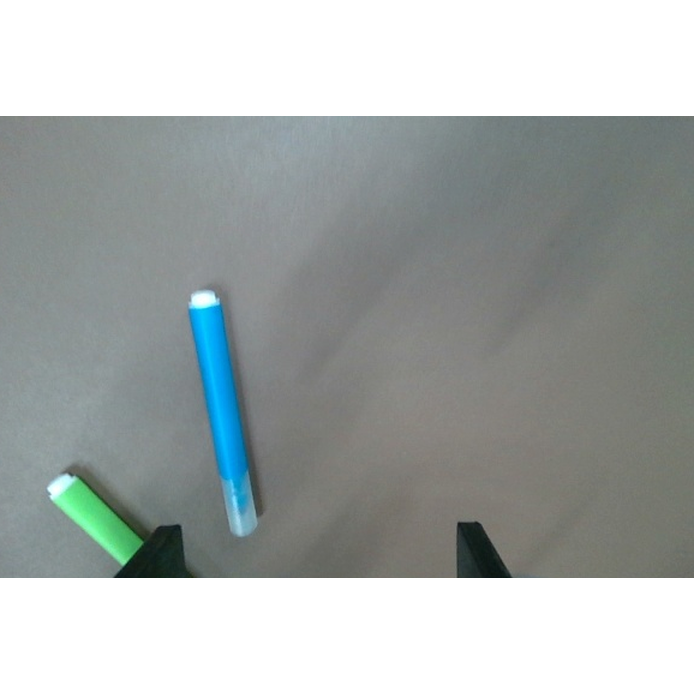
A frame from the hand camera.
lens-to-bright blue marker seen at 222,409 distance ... 23.3 cm
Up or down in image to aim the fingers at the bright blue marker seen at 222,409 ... up
